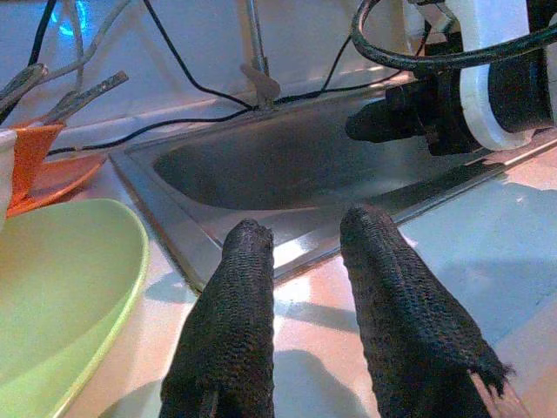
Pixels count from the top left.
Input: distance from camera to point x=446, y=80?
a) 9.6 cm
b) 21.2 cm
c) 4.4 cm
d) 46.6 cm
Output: b)
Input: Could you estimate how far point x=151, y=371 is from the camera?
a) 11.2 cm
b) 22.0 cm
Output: a)
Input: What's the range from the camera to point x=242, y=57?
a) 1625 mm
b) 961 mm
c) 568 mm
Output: c)
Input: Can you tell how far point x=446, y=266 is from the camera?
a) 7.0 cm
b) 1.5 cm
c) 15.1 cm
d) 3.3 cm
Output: c)
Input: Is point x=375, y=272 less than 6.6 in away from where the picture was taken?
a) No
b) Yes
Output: b)
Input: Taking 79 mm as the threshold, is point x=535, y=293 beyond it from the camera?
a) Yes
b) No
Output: a)
